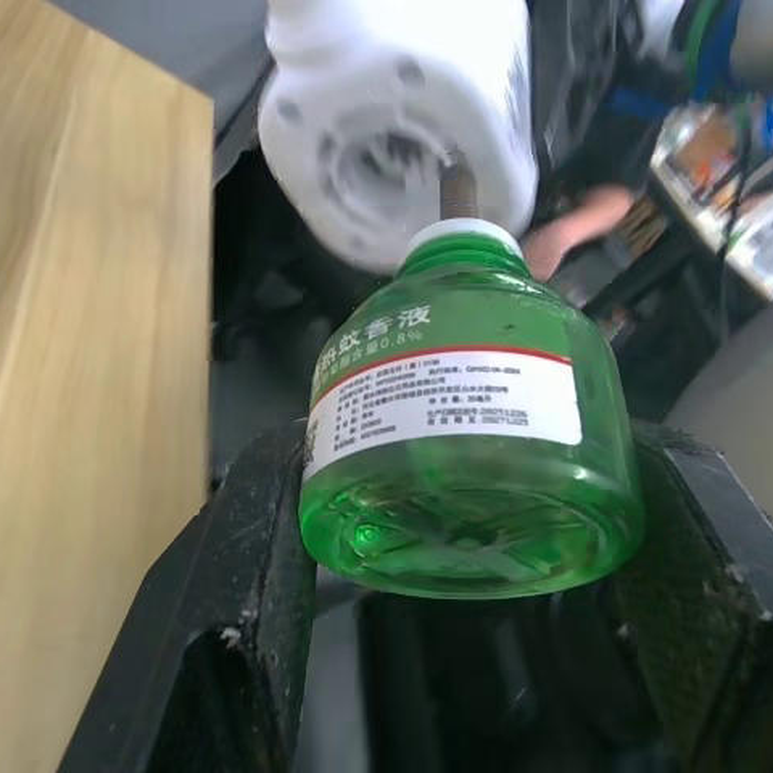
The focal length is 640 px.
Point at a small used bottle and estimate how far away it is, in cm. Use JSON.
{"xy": [467, 474], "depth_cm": 6.3}
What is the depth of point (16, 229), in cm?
32.6
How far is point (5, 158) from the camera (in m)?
0.349
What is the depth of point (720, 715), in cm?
6.3
